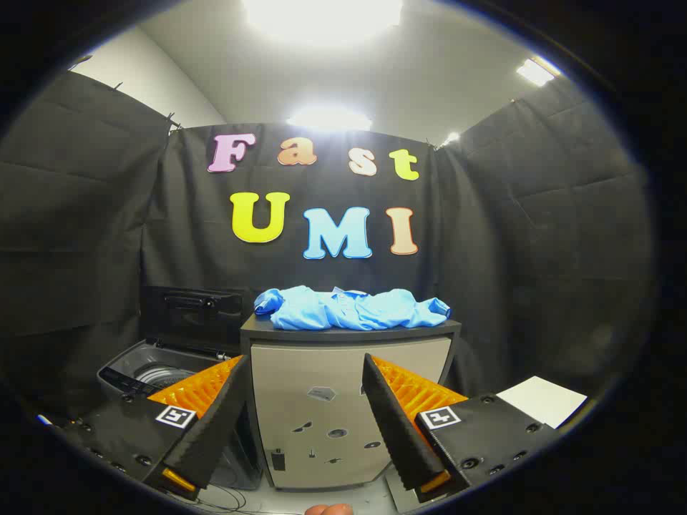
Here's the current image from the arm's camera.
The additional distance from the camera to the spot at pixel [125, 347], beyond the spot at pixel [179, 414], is 58 cm.
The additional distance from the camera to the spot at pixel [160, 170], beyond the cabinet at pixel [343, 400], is 58 cm.
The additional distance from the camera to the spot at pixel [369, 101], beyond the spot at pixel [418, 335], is 178 cm.
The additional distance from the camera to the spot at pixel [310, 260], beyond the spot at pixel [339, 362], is 86 cm.
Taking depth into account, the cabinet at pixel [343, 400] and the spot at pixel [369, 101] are 302 cm apart.
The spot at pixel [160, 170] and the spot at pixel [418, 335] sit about 146 cm from each other.
